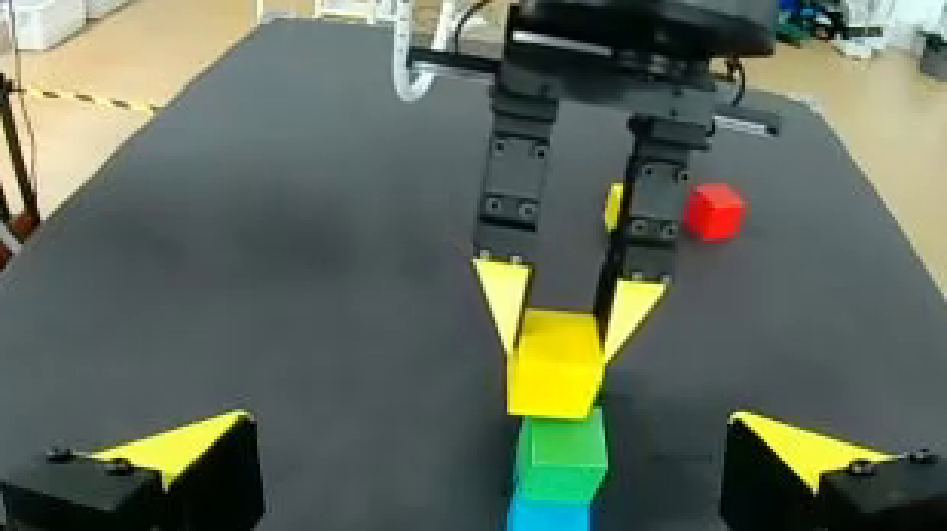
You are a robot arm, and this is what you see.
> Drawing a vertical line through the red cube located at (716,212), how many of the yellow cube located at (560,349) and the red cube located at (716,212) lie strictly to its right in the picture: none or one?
None.
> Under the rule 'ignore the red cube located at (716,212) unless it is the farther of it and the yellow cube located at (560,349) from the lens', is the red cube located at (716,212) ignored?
No.
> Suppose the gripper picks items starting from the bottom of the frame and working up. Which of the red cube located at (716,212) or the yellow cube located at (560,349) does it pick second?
The red cube.
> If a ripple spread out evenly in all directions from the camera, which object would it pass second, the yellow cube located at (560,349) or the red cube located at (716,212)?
The red cube.
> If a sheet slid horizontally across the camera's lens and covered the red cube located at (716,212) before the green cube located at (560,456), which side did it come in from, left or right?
Right.
